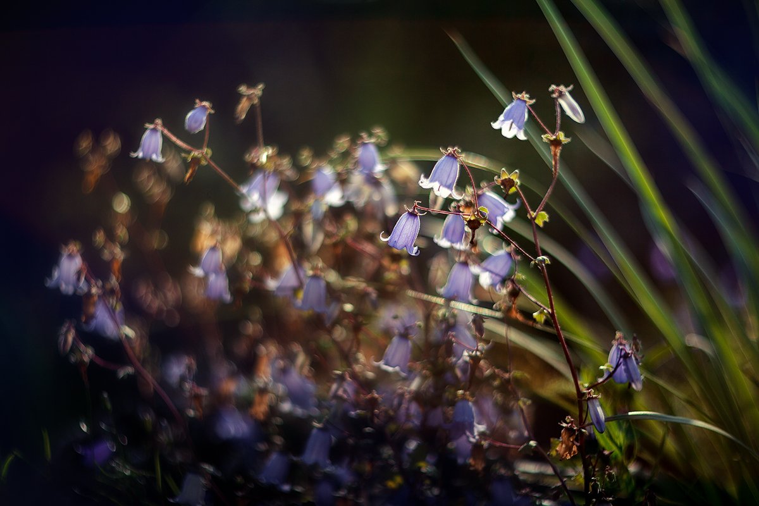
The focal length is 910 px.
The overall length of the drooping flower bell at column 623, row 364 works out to 1.9 cm.
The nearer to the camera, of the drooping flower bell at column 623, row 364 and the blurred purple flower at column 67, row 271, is the drooping flower bell.
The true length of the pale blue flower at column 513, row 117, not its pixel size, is 1.6 cm.
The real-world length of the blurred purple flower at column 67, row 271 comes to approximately 2.0 cm.
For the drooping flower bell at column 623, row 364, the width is 1.3 cm.
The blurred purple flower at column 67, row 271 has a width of 1.2 cm.
